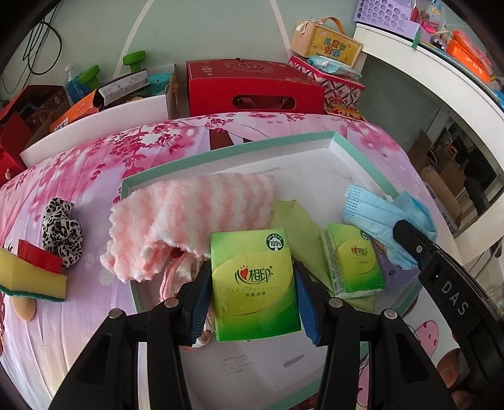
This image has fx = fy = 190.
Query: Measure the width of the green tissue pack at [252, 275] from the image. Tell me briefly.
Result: 1.8 inches, roughly.
